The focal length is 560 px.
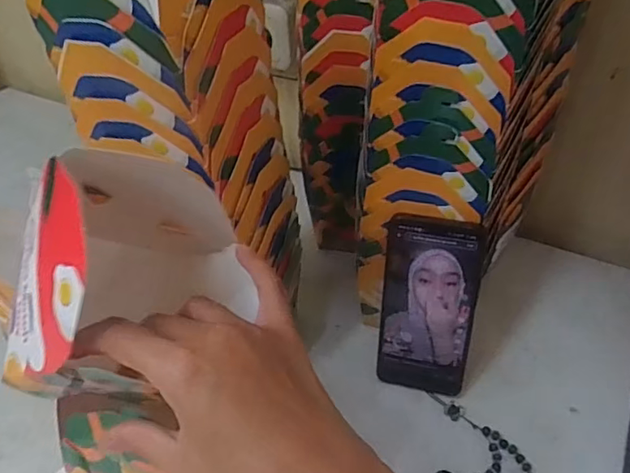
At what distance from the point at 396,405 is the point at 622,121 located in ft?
1.29

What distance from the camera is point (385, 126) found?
0.42 meters

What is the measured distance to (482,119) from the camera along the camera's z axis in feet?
1.26

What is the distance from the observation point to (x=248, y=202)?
40.0 cm

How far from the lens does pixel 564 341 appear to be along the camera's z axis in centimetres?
54.2

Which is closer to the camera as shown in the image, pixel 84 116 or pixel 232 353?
pixel 232 353

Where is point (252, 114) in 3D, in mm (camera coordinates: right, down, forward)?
(-43, -84, 384)

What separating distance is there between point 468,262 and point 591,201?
0.973 ft

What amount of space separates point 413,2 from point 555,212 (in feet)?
1.35

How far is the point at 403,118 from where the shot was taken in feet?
1.32

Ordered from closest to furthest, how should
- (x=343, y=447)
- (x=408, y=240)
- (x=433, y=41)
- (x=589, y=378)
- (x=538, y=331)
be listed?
1. (x=343, y=447)
2. (x=433, y=41)
3. (x=408, y=240)
4. (x=589, y=378)
5. (x=538, y=331)

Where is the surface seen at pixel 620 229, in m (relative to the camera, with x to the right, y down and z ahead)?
(0.359, -0.008, 0.643)

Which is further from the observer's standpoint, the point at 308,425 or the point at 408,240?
the point at 408,240

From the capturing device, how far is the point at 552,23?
45.6 cm

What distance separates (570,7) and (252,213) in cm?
31.3

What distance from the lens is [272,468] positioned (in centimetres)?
21.0

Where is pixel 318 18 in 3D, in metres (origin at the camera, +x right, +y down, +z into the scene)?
(0.003, -0.196, 0.499)

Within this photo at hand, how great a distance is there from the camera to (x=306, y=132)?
573mm

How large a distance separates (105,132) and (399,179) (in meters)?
0.21

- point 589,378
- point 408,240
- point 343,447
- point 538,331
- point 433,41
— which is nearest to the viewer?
point 343,447

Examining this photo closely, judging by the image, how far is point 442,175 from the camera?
1.378ft

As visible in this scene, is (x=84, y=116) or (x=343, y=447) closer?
(x=343, y=447)

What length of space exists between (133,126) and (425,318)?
0.28 meters
